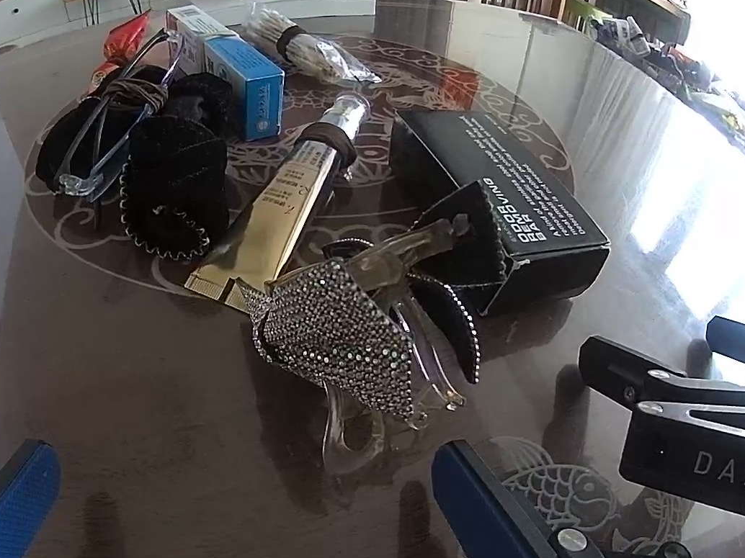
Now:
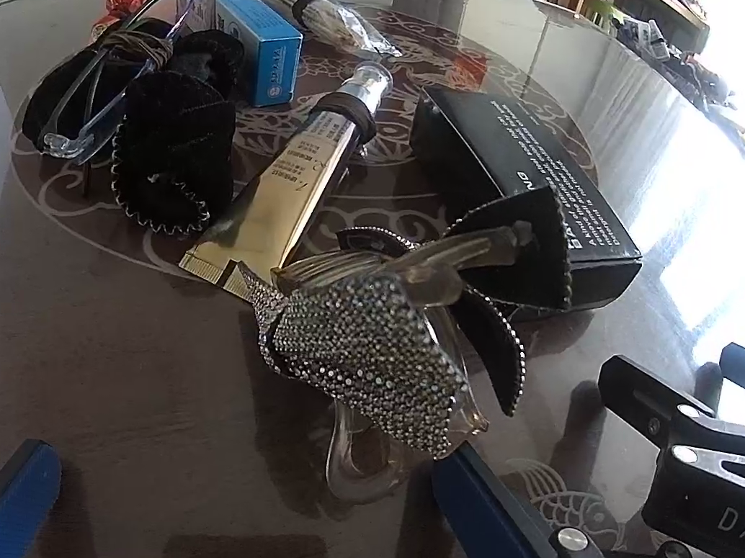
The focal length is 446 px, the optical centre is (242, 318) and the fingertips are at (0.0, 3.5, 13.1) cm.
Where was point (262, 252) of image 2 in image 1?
[259, 270]
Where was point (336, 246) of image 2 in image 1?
[322, 258]
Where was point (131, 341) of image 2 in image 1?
[145, 354]
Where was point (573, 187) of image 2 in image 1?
[538, 186]
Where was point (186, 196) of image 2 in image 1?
[187, 225]
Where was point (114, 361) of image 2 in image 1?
[131, 372]
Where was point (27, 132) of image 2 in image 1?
[40, 174]
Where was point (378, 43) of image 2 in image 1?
[358, 72]
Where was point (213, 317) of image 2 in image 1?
[218, 331]
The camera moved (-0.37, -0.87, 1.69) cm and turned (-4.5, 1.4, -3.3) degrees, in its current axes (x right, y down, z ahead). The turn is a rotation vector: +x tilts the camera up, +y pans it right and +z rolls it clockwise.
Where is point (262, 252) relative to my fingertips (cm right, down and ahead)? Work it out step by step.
Same point in image 1: (259, 270)
Lens distortion: small
With the camera's turn undone = (259, 270) rotated by (4.5, -1.4, 3.3) degrees = (252, 235)
Parallax in y = 235 - 252 = -17 px
Pixels from centre = 235 - 318 = -83 px
Depth = (focal length * move down - pixels from centre * move ahead) / parallax = (446 * (-0.87) - (-83) * 1.69) / (-17) = (-388.02 - (-140.27)) / (-17) = -247.75 / (-17) = 14.6 cm
Right of the camera = (x - centre x) * depth / focal length = (262 - 242) * 14.6 / 446 = 0.7 cm
Down from the camera = (y - centre y) * depth / focal length = (252 - 318) * 14.6 / 446 = -2.2 cm
Offset = (right, down, depth) - fingertips = (0.7, -2.2, 14.6) - (0.0, 3.5, 13.1) = (0.7, -5.7, 1.5) cm
Between the fingers? no
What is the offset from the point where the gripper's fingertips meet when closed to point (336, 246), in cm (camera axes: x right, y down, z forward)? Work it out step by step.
Same point in image 1: (322, 258)
Lens distortion: too large to triangulate
Estimated depth ≈ 15.6 cm
Right of the camera = (x - centre x) * depth / focal length = (336 - 242) * 15.6 / 446 = 3.3 cm
Down from the camera = (y - centre y) * depth / focal length = (246 - 318) * 15.6 / 446 = -2.5 cm
Offset = (right, down, depth) - fingertips = (3.3, -2.5, 15.6) - (0.0, 3.5, 13.1) = (3.3, -6.0, 2.5) cm
Between the fingers? no
